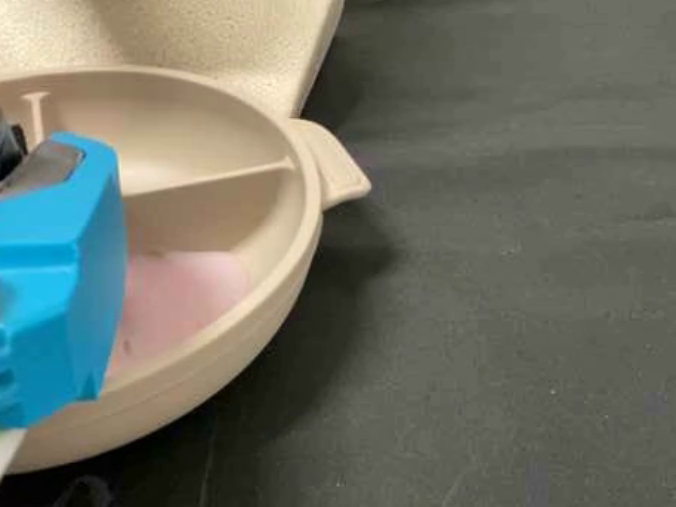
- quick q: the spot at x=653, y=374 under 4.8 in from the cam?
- no
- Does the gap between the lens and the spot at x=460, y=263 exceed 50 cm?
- no
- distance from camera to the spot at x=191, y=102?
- 25.5 cm or so.
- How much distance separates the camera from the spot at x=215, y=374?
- About 16.3 cm.
